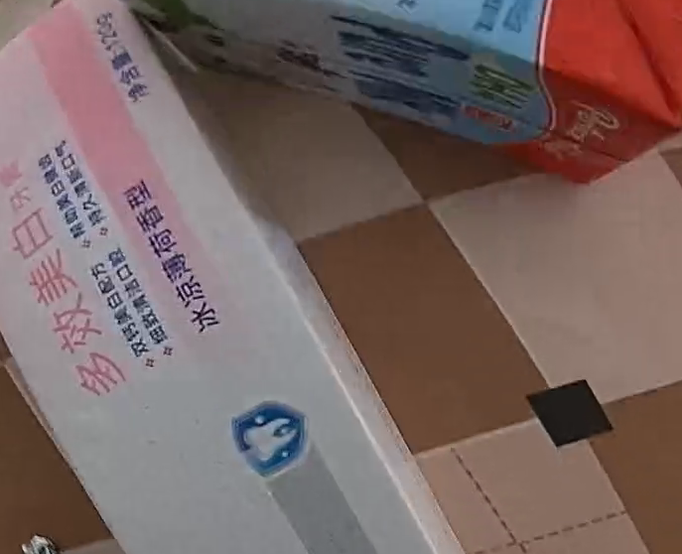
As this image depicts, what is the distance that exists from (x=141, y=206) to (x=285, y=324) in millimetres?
27

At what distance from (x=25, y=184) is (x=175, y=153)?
2.6cm

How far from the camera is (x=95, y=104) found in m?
0.087

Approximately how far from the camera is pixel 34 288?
0.086m

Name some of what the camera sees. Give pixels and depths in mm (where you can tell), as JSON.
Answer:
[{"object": "table", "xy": [620, 334]}, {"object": "white-and-pink toothpaste box", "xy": [213, 393], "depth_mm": 84}]

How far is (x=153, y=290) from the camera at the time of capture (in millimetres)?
85

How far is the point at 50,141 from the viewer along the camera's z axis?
8.8cm

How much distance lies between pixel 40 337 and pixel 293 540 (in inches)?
1.95

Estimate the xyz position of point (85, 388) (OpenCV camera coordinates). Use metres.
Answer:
(-0.038, 0.015, 0.084)

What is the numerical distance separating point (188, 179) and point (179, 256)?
0.011m

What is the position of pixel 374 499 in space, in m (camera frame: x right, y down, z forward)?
(0.005, 0.031, 0.083)

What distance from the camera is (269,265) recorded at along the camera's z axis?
8.4cm

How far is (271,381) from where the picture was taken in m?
0.084

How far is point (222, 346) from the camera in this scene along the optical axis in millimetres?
84

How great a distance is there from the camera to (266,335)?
3.29 inches
